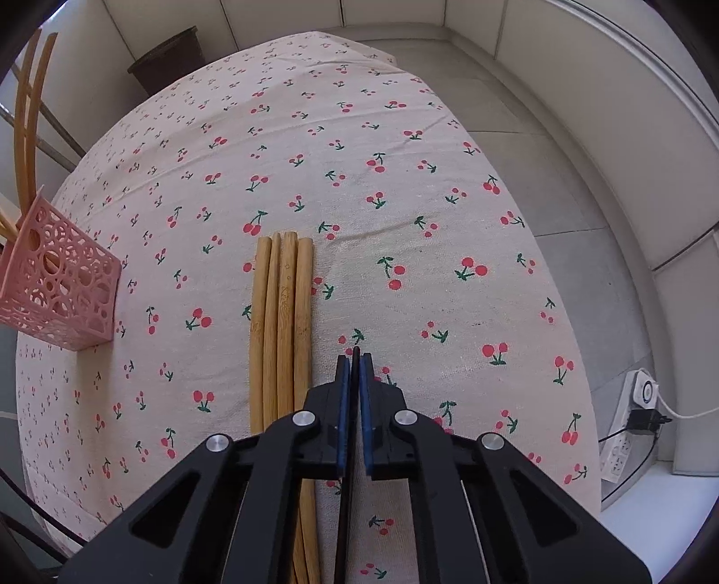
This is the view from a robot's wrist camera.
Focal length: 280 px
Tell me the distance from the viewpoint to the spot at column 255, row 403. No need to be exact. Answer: 12 cm
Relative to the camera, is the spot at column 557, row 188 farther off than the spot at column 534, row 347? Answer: yes
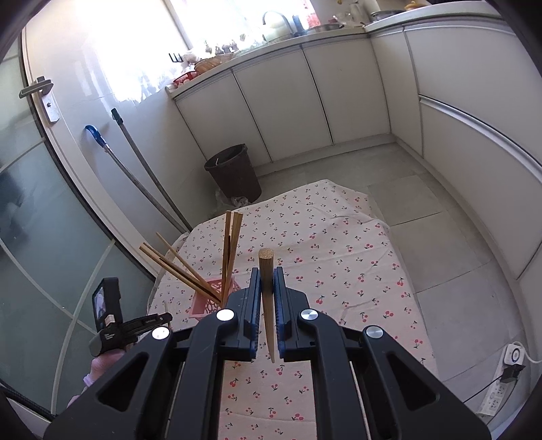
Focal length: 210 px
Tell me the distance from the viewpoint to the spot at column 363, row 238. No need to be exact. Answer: 41 cm
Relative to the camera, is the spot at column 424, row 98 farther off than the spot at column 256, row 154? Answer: no
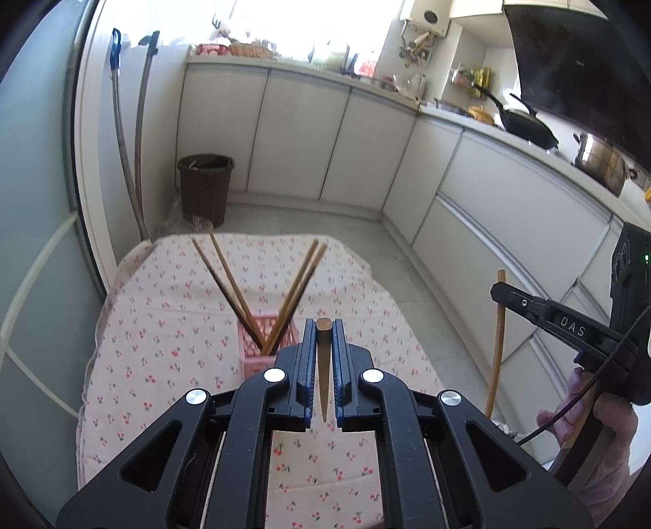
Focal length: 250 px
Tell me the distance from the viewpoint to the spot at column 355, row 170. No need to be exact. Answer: 130 cm
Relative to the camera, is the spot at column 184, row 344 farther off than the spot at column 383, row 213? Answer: no
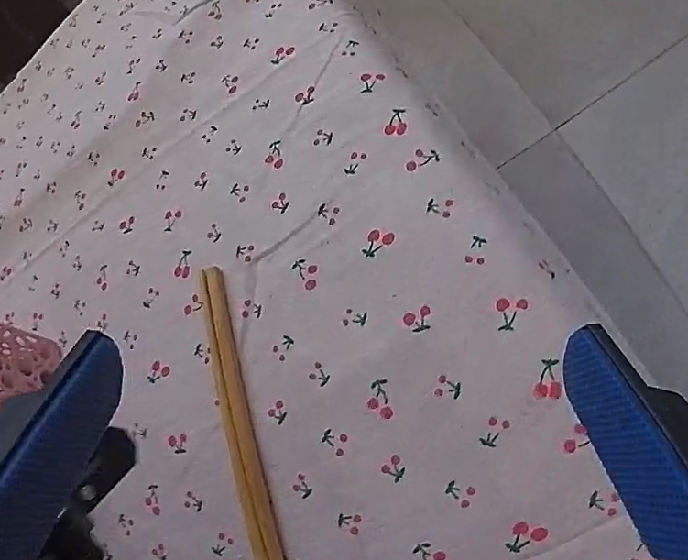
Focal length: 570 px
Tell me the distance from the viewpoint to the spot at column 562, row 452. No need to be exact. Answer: 21 cm
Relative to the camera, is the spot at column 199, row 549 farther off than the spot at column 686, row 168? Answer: no
